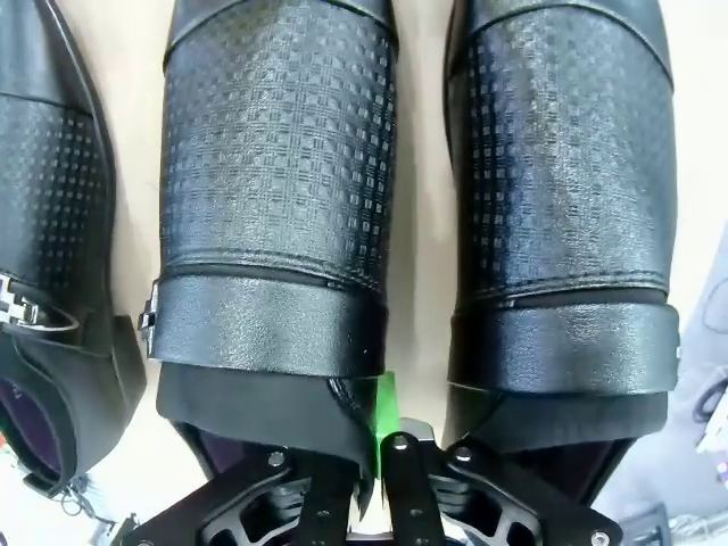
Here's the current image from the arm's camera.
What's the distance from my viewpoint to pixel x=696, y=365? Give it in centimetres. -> The depth of pixel x=696, y=365 is 124.3 centimetres.
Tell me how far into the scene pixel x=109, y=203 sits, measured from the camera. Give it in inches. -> Relative to the camera, pixel x=109, y=203 sits at a depth of 6.7 inches.
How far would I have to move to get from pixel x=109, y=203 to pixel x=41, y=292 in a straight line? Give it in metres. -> The direct distance between pixel x=109, y=203 and pixel x=41, y=292 works out to 0.056 metres.
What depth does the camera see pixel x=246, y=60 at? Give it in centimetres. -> In camera coordinates, pixel x=246, y=60 has a depth of 9.9 centimetres.
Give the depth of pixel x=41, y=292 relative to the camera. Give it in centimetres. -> Pixel x=41, y=292 has a depth from the camera of 13.4 centimetres.
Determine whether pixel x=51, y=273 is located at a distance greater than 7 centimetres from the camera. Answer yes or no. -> Yes.
